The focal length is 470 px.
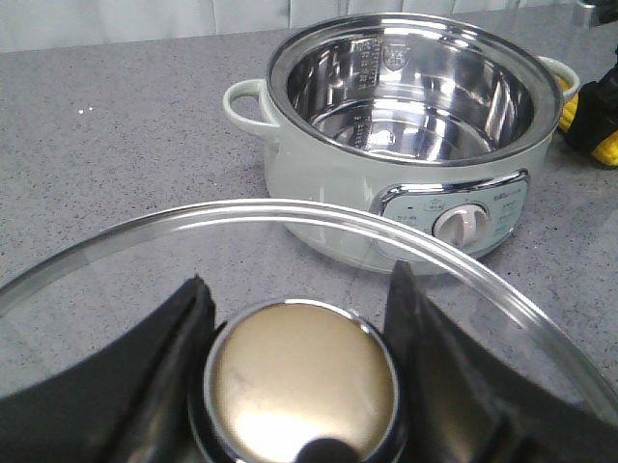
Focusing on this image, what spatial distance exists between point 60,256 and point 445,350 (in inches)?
5.38

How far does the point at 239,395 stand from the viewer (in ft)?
0.297

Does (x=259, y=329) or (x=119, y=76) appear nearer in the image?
(x=259, y=329)

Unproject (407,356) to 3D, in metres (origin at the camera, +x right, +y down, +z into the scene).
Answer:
(0.021, 0.032, 0.103)

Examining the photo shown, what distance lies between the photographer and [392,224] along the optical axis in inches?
7.69

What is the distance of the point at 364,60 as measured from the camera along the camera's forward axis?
478 millimetres

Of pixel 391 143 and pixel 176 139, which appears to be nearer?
pixel 391 143

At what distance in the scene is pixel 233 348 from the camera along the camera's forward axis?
98 millimetres

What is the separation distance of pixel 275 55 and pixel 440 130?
18.6cm

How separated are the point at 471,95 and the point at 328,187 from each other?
205mm

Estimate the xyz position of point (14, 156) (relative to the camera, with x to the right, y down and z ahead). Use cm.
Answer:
(-31.9, -5.8, 51.4)

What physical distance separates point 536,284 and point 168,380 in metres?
0.387

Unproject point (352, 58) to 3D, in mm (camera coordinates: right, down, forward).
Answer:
(43, -151, 473)

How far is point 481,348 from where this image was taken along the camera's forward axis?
0.088 metres

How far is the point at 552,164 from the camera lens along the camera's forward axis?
521 millimetres

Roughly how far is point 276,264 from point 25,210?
25.3 centimetres

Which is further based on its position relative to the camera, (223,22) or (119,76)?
(223,22)

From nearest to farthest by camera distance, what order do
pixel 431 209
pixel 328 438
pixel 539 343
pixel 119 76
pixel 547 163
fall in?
pixel 328 438
pixel 539 343
pixel 431 209
pixel 547 163
pixel 119 76

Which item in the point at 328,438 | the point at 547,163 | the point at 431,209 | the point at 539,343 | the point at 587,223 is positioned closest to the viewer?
the point at 328,438

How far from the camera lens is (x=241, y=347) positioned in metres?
0.098

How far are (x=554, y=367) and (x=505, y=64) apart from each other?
13.02 inches

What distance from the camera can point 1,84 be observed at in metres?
0.618

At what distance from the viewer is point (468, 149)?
460mm
